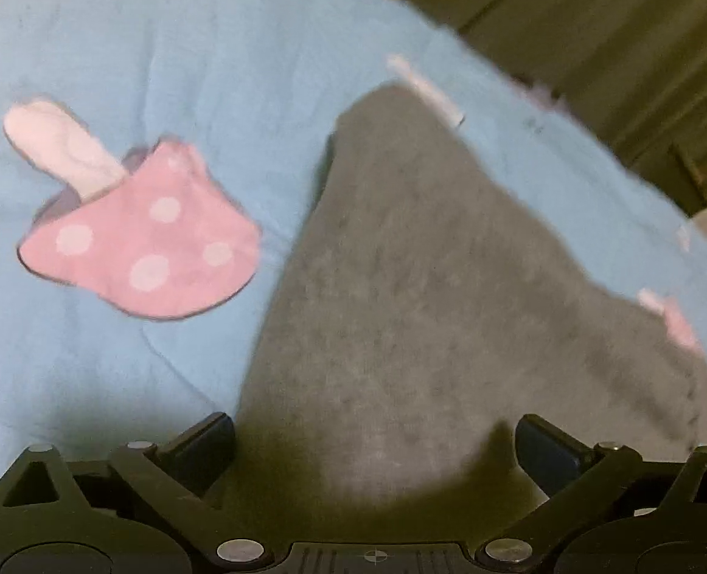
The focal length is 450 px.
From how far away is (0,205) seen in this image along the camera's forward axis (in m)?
0.149

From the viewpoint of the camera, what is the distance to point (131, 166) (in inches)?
7.68

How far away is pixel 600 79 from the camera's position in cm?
109.2

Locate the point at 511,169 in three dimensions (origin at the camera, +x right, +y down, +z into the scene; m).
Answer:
(0.136, -0.103, 0.370)

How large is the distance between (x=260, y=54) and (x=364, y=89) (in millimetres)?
79

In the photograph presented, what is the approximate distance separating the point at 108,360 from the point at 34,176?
9.4 cm

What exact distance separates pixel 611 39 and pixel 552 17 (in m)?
0.189

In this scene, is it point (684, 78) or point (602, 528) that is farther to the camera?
point (684, 78)

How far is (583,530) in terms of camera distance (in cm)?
6.1

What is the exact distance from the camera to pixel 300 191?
0.805ft

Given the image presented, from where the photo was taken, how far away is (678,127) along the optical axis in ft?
3.716

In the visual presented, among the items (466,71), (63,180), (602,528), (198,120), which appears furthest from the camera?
(466,71)

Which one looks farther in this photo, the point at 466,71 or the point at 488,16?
the point at 488,16

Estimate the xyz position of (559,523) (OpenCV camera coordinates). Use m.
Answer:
(0.034, 0.039, 0.062)

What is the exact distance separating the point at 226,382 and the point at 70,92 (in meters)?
0.175

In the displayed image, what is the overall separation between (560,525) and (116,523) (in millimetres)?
74

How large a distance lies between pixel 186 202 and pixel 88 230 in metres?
0.050

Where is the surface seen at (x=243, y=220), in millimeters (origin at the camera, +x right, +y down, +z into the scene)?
(-54, -33, 216)

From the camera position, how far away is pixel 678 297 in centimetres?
45.8

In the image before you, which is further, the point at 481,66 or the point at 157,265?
the point at 481,66

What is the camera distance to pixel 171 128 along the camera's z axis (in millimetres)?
219

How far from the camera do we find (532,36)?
1.040 m

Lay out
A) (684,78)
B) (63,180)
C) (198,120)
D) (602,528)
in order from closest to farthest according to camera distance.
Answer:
(602,528)
(63,180)
(198,120)
(684,78)
